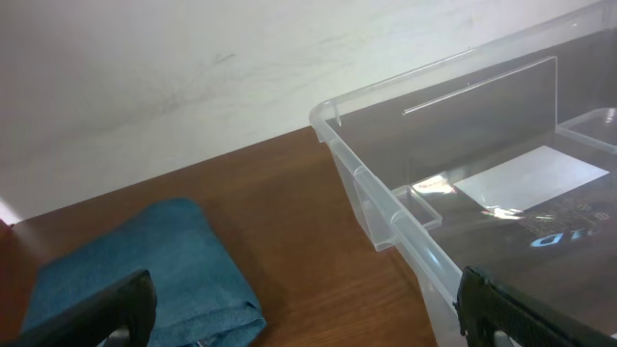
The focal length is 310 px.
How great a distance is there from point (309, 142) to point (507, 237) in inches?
13.83

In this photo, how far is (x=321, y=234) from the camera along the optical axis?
1.165 feet

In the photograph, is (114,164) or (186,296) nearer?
(186,296)

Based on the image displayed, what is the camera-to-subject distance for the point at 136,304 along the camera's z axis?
85 mm

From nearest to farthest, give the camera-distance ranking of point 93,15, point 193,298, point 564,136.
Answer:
1. point 193,298
2. point 564,136
3. point 93,15

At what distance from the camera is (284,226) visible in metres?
0.387

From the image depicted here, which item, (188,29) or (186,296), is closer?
(186,296)

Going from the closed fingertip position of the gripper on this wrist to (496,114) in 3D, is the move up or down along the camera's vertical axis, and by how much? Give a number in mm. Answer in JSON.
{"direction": "up", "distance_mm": 101}

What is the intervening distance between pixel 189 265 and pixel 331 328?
14.4cm

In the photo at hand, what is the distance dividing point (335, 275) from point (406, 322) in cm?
8.0

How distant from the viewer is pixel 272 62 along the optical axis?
1.841 feet

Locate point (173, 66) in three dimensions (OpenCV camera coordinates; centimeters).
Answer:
(-23.6, -18.7, 53.8)

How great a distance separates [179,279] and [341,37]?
472 millimetres

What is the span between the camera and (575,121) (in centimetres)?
38.6

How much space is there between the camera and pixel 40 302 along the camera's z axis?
30.5cm

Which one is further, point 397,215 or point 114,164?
point 114,164

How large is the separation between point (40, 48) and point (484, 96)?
25.59 inches

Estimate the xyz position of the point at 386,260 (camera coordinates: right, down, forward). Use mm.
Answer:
(73, 83, 301)

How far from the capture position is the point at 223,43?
53.4 centimetres

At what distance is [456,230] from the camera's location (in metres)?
0.306

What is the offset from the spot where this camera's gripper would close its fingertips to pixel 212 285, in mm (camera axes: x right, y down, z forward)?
(-83, 63, 175)

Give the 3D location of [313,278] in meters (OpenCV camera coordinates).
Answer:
(0.004, 0.102, 0.307)

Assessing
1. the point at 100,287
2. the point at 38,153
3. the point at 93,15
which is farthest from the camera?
the point at 38,153

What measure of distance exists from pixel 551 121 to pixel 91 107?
705 mm

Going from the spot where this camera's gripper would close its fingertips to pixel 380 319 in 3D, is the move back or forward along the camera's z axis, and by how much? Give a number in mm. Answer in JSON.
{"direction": "forward", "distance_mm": 158}

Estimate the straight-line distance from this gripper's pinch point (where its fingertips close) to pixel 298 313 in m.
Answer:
0.205

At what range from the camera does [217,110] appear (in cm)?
58.6
